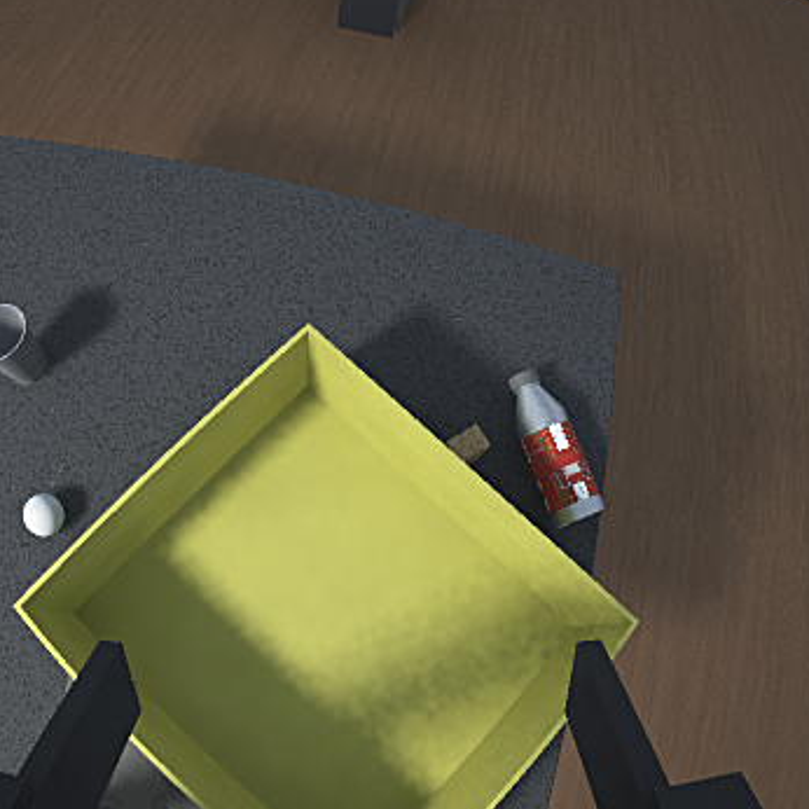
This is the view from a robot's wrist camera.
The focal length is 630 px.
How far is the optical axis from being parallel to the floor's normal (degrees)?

22

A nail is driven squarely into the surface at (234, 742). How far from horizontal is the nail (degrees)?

90

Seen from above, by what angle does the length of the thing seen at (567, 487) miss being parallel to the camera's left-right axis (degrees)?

70

